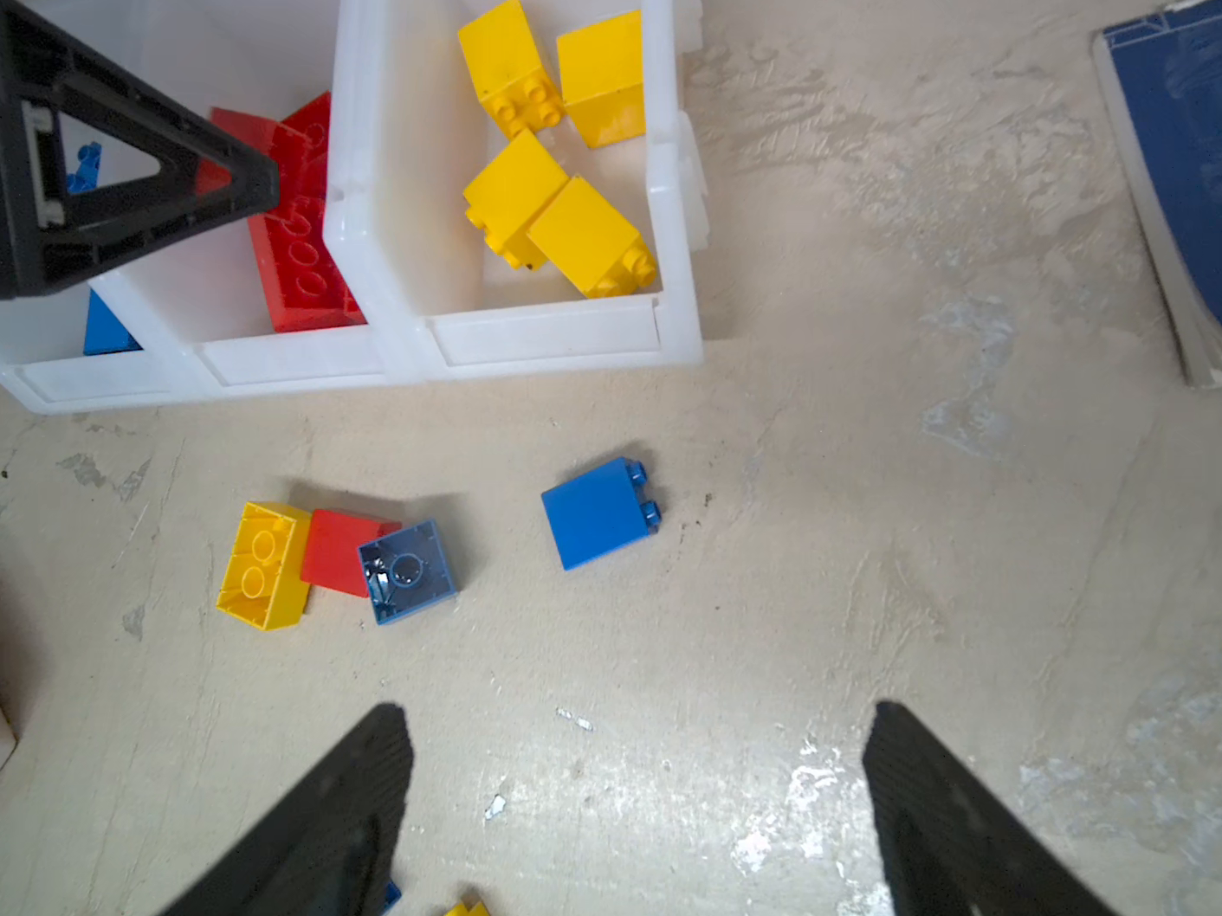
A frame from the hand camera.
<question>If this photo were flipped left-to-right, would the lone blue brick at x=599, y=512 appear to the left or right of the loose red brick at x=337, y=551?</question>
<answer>left</answer>
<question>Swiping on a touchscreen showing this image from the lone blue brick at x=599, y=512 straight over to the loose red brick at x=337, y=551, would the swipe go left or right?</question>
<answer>left</answer>
